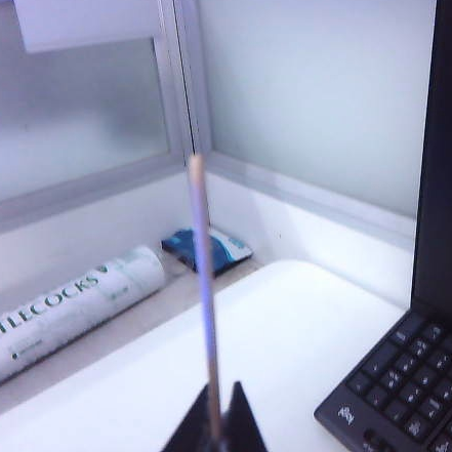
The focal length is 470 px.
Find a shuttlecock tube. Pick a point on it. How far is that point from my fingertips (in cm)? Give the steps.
Where the fingertips would meet: pixel (231, 393), depth ≈ 11.1 cm
Shuttlecock tube: pixel (49, 319), depth ≈ 54.0 cm
Ahead = object depth − fingertip depth = 54.0 − 11.1 = 42.9 cm
Right of the fingertips ≈ -24.5 cm
Down from the fingertips ≈ 8.6 cm
Total distance = √(ahead² + right² + down²) = √(42.9² + (-24.5)² + 8.6²) = 50.1 cm
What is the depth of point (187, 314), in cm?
53.2
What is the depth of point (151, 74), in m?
0.69
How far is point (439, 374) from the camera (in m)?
0.38
